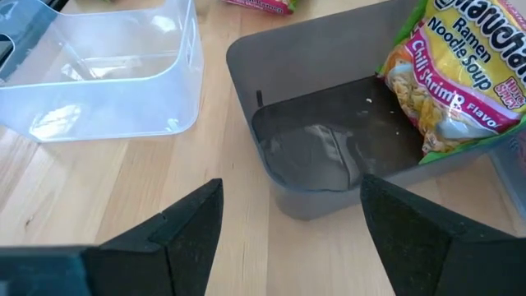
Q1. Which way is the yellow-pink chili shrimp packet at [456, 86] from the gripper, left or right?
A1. Right.

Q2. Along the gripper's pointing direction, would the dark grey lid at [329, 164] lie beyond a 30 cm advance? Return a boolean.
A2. False

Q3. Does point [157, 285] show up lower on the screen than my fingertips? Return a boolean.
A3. True.

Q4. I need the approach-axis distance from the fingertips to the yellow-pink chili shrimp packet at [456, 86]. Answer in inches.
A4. Roughly 3.8 in.

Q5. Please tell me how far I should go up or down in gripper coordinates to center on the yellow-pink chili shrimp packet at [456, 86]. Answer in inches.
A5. Up by 1.2 in.

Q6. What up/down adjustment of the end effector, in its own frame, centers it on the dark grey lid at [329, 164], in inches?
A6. Down by 1.6 in.

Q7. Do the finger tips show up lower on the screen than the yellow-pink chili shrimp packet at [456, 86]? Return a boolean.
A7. True.

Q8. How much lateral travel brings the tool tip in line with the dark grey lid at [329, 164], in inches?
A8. Right by 1.9 in.

